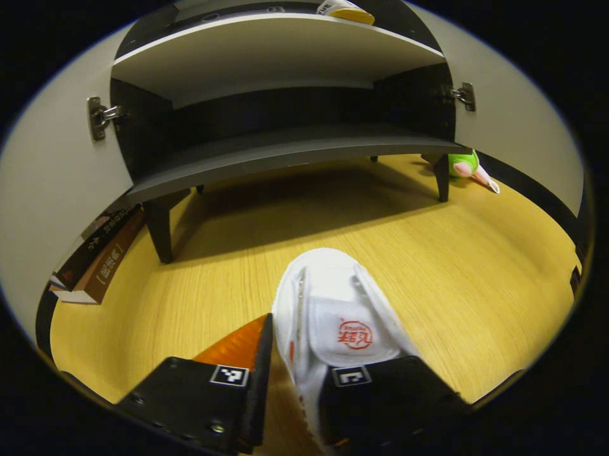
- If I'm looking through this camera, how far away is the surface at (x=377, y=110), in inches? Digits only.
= 15.9
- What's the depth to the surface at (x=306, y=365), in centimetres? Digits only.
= 9.4
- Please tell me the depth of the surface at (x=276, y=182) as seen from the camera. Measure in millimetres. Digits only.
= 422
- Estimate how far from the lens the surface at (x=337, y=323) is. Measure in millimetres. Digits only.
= 129
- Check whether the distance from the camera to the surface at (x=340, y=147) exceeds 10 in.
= no
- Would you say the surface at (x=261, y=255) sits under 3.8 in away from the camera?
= no
